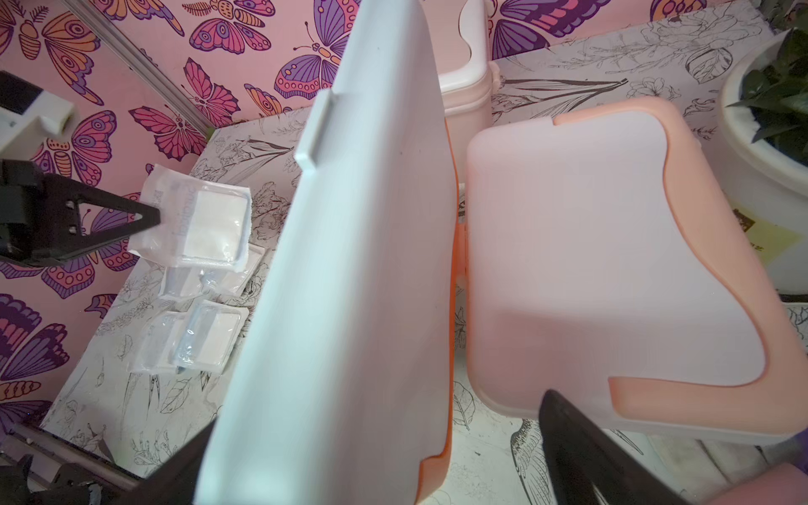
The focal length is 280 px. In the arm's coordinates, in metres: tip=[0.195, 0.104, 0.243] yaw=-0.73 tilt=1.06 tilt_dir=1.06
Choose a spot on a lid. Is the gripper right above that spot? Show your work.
Lid: pixel (343, 299)
Going straight down, the gripper lands at: (398, 409)
Gap right in the image ≈ 0.002 m
Gap up in the image ≈ 0.020 m
Image right, in the arm's axes = (cos(yaw), sin(yaw)) = (cos(-0.73), sin(-0.73)) = (0.745, -0.667)
Image up, in the arm's axes = (-sin(yaw), cos(yaw)) = (0.667, 0.745)
Move = gap right · image right + gap up · image up = 0.002 · (0.745, -0.667) + 0.020 · (0.667, 0.745) = (0.015, 0.014) m
New position = tip + move = (0.195, 0.104) + (0.015, 0.014) = (0.210, 0.118) m
Distance to move = √(0.015² + 0.014²) = 0.021 m
Lined up (within 0.02 m)? 0.021 ≥ 0.02, so no
